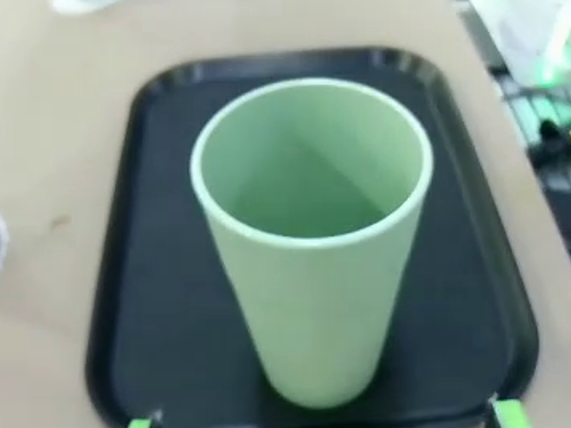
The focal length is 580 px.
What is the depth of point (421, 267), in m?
0.364
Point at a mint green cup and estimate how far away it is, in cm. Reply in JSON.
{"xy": [309, 168], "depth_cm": 26.1}
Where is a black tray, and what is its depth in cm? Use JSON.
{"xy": [171, 350], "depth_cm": 33.7}
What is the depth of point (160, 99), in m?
0.485
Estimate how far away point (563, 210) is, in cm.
55.5
